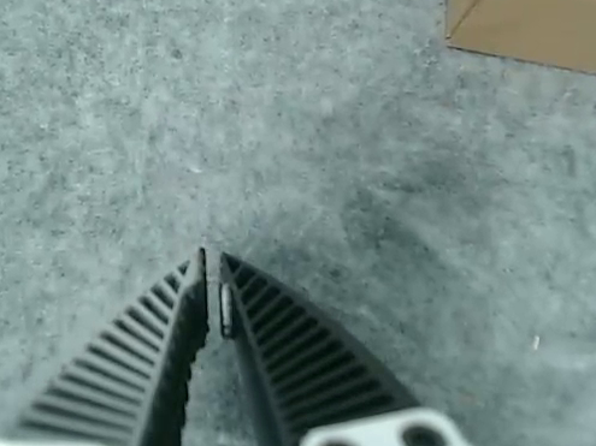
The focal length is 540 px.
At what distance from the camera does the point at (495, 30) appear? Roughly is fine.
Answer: 180 mm
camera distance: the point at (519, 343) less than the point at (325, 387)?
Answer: no
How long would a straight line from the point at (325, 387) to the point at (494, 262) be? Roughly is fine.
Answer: 96 mm
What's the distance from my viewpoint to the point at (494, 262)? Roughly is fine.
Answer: 167 mm
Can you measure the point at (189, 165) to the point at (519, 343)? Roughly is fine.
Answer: 110 mm
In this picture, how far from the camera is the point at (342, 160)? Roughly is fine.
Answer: 173 mm
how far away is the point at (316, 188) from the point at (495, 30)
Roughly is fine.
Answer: 79 mm
